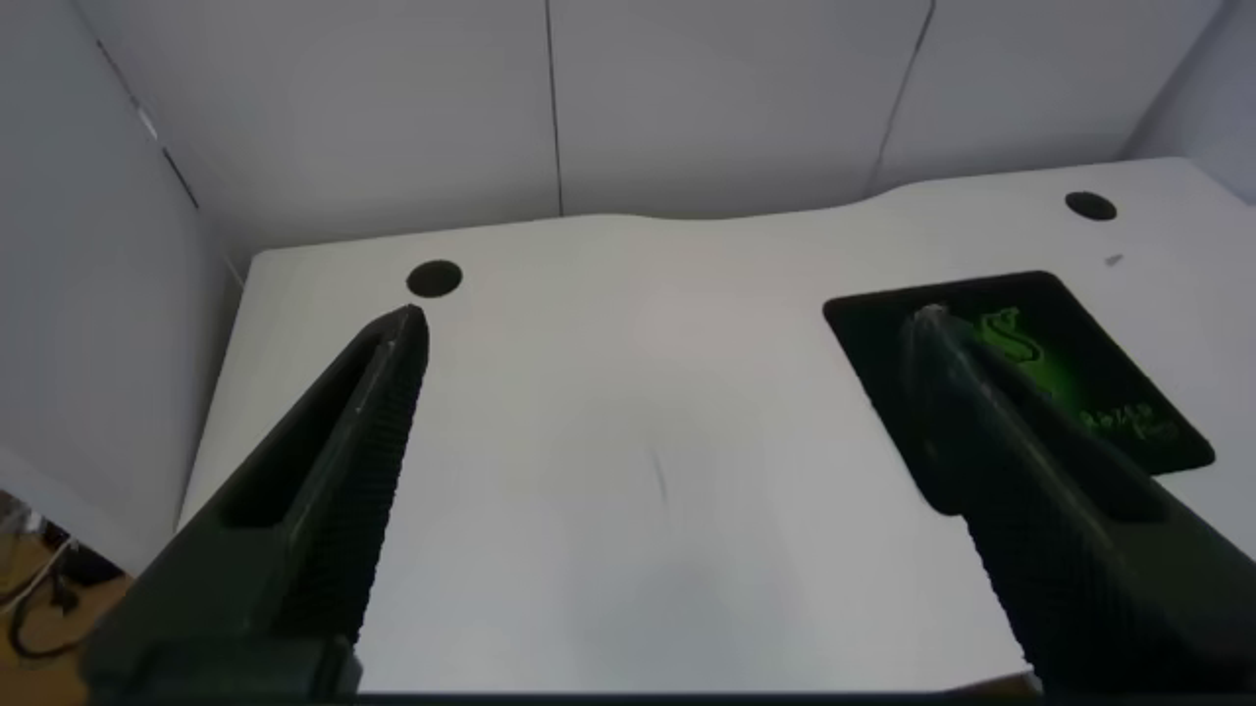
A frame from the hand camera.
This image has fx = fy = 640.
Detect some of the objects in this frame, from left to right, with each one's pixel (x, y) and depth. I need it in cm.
- black cable: [63, 597], 118.5 cm
- black mouse pad: [1037, 324], 64.8 cm

